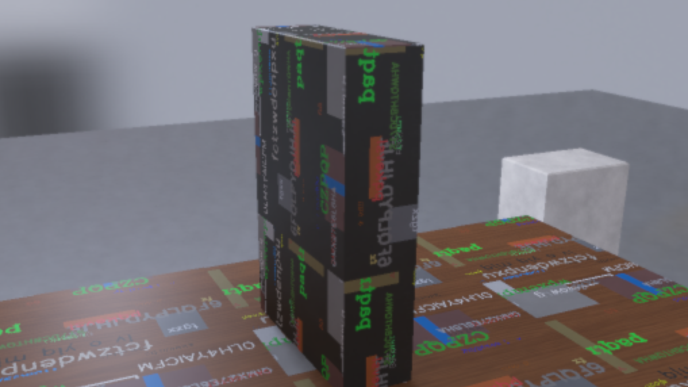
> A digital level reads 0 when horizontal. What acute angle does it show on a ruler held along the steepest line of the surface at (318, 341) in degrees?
90
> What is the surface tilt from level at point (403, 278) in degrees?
90
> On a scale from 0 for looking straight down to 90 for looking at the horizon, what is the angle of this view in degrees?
73
